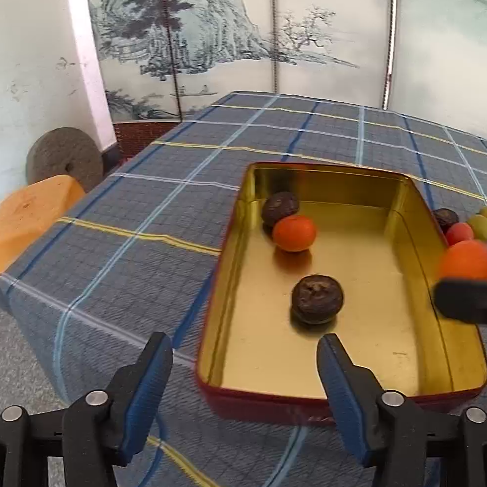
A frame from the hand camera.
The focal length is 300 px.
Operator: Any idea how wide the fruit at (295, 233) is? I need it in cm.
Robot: 3.8 cm
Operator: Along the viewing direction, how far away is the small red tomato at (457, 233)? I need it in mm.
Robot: 251 mm
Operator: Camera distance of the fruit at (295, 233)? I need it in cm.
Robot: 25.4 cm
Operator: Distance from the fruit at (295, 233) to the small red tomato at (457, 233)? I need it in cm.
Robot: 17.3 cm
